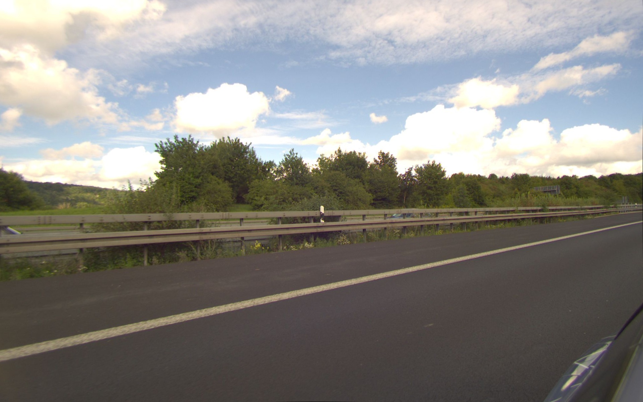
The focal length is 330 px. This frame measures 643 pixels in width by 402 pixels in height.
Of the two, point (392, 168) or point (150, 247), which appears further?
point (392, 168)

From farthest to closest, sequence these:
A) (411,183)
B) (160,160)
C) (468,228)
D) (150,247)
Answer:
1. (411,183)
2. (160,160)
3. (468,228)
4. (150,247)

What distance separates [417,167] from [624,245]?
44.8 m

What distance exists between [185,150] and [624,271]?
3237cm

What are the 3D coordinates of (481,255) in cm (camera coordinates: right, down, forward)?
(434, 149, 876)

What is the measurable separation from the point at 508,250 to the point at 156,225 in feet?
32.5

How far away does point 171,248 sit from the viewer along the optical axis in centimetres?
905

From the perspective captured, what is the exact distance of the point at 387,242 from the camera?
11498 mm

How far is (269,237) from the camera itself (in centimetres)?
1219

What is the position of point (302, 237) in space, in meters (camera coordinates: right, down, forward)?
(-0.52, 1.38, 11.94)

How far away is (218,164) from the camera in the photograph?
39769mm

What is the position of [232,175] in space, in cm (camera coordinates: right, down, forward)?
(-1094, -271, 4300)

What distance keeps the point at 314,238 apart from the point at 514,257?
5.97 metres

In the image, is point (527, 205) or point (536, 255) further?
point (527, 205)

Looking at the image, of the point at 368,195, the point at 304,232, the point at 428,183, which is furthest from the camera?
the point at 428,183

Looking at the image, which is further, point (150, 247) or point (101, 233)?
point (150, 247)

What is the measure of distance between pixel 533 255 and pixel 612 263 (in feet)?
5.40

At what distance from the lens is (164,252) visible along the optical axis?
897 cm

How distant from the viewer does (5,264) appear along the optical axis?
6695mm

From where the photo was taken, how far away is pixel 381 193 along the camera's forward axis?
45929mm

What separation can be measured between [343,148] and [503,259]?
4067cm

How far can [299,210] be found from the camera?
11152mm

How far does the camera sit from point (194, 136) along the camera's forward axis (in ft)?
109
